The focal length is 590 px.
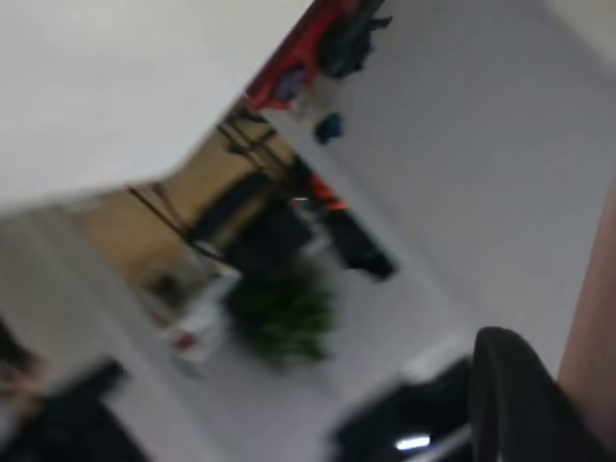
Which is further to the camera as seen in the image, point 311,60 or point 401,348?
point 401,348

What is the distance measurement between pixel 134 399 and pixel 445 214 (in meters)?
1.02

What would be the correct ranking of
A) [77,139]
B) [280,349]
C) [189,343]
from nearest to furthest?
[77,139], [189,343], [280,349]

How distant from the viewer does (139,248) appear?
474.4 cm

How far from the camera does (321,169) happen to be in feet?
5.83

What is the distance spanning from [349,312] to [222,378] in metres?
1.91

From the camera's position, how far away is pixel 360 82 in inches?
65.14

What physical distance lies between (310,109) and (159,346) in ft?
2.69

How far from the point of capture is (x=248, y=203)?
3.59m

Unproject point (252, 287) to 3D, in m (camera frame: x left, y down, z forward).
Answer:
(0.745, 0.596, 7.111)

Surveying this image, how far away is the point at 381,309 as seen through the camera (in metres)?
7.25

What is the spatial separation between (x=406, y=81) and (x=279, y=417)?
665.0 cm

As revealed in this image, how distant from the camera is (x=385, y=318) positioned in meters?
7.26

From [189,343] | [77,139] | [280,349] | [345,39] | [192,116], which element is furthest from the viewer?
[280,349]

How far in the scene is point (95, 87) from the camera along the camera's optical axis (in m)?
0.48

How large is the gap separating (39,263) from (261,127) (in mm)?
2626

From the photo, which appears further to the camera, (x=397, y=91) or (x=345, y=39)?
(x=397, y=91)

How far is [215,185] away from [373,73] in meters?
2.92

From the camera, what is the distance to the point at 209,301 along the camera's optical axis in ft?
19.58

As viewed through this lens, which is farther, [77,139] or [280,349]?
[280,349]

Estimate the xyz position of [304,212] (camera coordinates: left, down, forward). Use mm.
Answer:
(71, -189, 4288)

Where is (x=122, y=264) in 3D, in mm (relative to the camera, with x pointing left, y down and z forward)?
(1547, 212, 4785)

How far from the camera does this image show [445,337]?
23.258 ft
